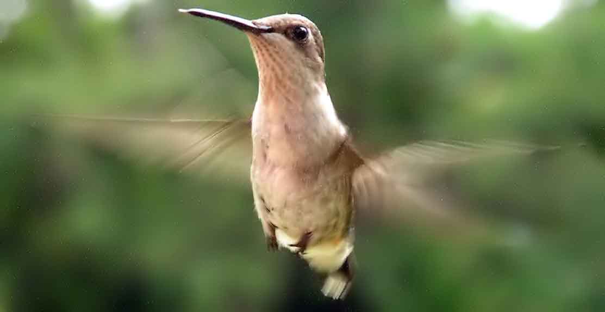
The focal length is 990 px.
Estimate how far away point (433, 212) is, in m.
0.167
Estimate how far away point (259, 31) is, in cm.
15.5
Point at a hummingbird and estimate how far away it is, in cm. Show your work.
Location: (303, 154)
Endpoints: (70, 117), (466, 223)
Size in the image = √((466 − 70)² + (223 − 117)²) = 410 px
True size ≈ 7.2 cm
Distance from the camera = focal length × true size ÷ size in the image = 990 × 7.2 ÷ 410 = 17.4 cm
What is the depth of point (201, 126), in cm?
18.2
